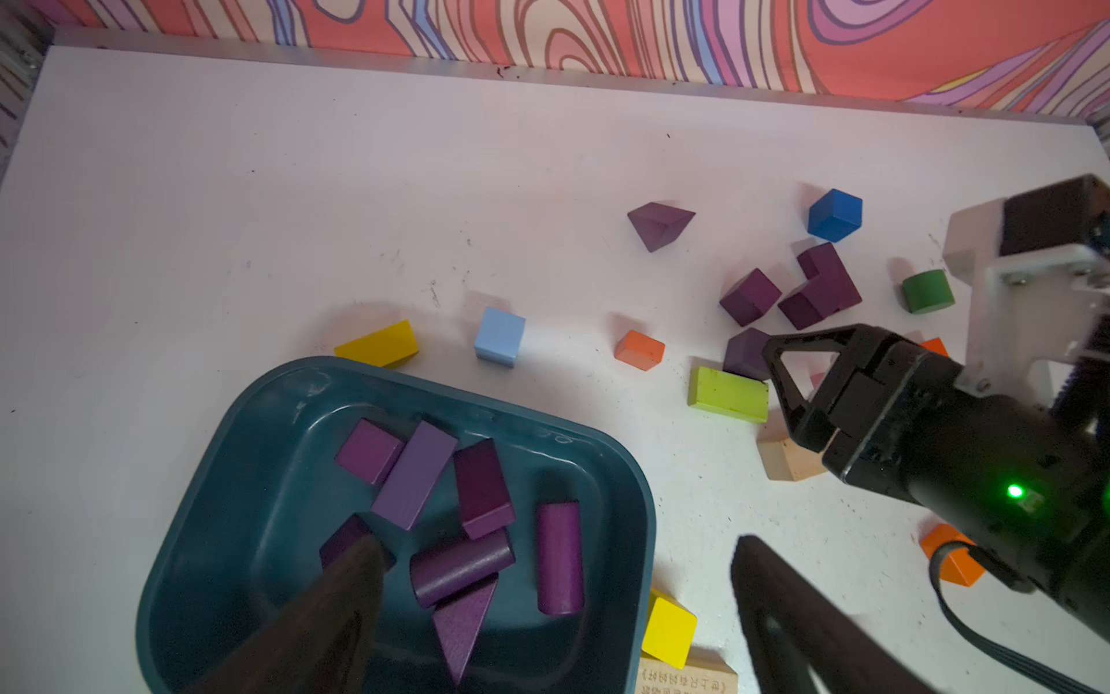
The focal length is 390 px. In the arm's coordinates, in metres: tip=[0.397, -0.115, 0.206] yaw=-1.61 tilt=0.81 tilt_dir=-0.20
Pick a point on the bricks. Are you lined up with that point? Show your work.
Bricks: at (484, 487)
Spot straight below the gripper: (515, 514)
Offset right in the image ≈ -0.021 m
Offset up in the image ≈ 0.015 m
Image right, in the arm's axes = (cos(yaw), sin(yaw)) = (cos(-1.61), sin(-1.61)) = (-0.039, -0.999)
Image up, in the arm's axes = (-sin(yaw), cos(yaw)) = (0.999, -0.039)
Move = offset right × image right + offset up × image up = -0.021 × (-0.039, -0.999) + 0.015 × (0.999, -0.039) = (0.016, 0.020) m
New position = tip + move = (0.397, -0.115) + (0.016, 0.020) = (0.413, -0.095) m
Distance to move = √(0.016² + 0.020²) = 0.026 m
Lined up (within 0.02 m)? 0.026 ≥ 0.02, so no
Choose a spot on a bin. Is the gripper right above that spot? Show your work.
Bin: at (270, 510)
Spot straight below the gripper: (515, 514)
Offset right in the image ≈ -0.153 m
Offset up in the image ≈ 0.002 m
Image right, in the arm's axes = (cos(yaw), sin(yaw)) = (cos(-1.61), sin(-1.61)) = (-0.039, -0.999)
Image up, in the arm's axes = (-sin(yaw), cos(yaw)) = (0.999, -0.039)
Move = offset right × image right + offset up × image up = -0.153 × (-0.039, -0.999) + 0.002 × (0.999, -0.039) = (0.008, 0.153) m
New position = tip + move = (0.397, -0.115) + (0.008, 0.153) = (0.405, 0.038) m
Distance to move = √(0.008² + 0.153²) = 0.153 m
Lined up (within 0.02 m)? 0.153 ≥ 0.02, so no
